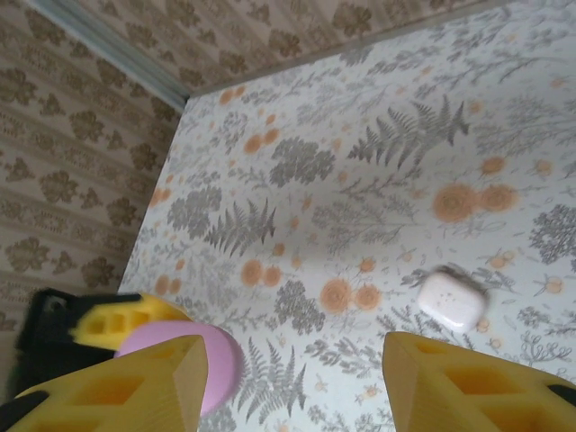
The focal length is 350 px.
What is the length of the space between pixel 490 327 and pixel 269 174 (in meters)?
0.38

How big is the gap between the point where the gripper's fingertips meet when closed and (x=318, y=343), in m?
0.35

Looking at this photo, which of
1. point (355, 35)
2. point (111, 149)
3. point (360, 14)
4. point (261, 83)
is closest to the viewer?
point (360, 14)

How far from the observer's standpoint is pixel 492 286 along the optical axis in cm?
33.5

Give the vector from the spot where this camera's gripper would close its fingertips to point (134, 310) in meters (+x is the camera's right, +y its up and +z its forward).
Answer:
(-0.086, -0.016, 0.096)

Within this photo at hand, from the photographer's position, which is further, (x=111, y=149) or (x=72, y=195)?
(x=111, y=149)

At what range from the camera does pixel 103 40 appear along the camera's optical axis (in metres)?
0.74

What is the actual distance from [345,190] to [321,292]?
0.462 feet

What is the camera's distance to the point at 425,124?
1.452ft

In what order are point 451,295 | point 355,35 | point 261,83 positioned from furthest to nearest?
point 261,83
point 355,35
point 451,295

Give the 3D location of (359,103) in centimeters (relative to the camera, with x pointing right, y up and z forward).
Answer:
(10.2, 16.5, 51.9)

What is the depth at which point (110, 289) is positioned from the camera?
783 mm

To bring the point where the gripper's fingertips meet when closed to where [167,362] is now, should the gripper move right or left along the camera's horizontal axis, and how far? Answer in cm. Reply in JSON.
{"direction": "left", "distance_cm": 2.7}

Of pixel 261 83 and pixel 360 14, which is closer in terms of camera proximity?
pixel 360 14

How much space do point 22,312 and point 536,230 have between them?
82.7 cm

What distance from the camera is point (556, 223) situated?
323 millimetres

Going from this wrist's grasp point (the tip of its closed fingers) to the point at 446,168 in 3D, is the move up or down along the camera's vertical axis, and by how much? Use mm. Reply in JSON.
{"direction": "up", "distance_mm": 90}

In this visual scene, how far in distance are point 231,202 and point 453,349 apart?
1.804 ft

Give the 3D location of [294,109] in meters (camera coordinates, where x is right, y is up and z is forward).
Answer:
(0.007, 0.182, 0.601)

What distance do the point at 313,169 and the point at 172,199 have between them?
34.4 cm

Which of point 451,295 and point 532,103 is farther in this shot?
point 532,103

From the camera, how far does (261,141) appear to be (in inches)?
24.45

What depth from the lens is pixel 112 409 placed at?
0.06 meters

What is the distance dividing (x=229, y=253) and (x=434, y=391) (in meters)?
0.52

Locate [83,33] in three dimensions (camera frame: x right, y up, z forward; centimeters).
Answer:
(-42.7, 37.5, 71.5)

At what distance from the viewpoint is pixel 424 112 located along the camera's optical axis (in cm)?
44.9

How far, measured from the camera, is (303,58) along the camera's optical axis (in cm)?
65.6
